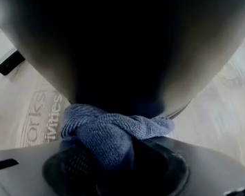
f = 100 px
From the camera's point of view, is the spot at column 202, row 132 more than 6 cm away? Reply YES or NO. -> YES
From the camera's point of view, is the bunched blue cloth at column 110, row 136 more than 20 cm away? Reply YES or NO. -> NO
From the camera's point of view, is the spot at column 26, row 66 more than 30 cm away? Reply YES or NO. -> NO
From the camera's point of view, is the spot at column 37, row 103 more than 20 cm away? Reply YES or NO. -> NO
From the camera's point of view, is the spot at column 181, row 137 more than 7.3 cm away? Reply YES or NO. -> YES
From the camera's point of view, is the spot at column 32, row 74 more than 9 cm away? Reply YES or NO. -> YES
